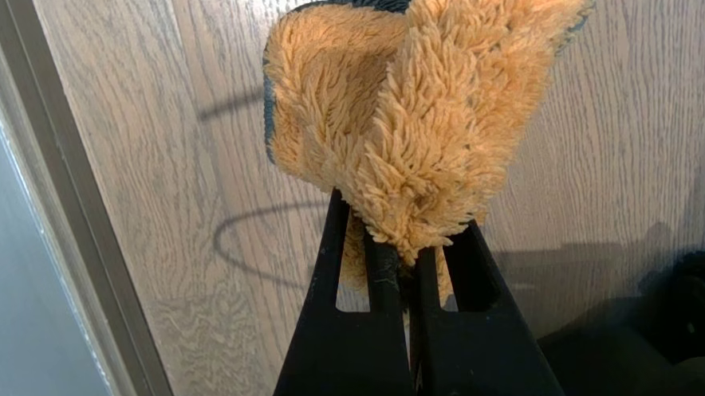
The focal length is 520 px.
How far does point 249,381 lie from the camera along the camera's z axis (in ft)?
2.17

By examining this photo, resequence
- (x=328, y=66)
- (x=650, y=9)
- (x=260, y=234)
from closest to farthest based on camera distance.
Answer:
(x=328, y=66), (x=650, y=9), (x=260, y=234)

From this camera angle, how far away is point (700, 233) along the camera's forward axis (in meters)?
0.56

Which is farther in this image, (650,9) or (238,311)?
(238,311)

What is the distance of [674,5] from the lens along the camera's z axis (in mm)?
454

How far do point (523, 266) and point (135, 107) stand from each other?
0.43m

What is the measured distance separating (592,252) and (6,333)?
56.7 cm

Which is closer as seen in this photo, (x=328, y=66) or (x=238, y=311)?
(x=328, y=66)

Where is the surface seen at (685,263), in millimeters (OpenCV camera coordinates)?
(347, 68, 549)

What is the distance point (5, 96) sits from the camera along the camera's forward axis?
421 millimetres

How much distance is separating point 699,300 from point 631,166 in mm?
143

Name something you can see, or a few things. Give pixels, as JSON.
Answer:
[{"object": "fluffy mustard-and-grey cloth", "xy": [425, 84]}]

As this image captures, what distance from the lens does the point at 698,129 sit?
0.51 metres

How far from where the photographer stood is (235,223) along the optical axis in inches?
21.89

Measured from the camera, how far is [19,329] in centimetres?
44.9

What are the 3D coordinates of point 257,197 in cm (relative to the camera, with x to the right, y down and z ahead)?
(-9.9, -0.1, 54.2)

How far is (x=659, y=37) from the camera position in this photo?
0.47 meters

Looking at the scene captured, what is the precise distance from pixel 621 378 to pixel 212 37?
1.631ft
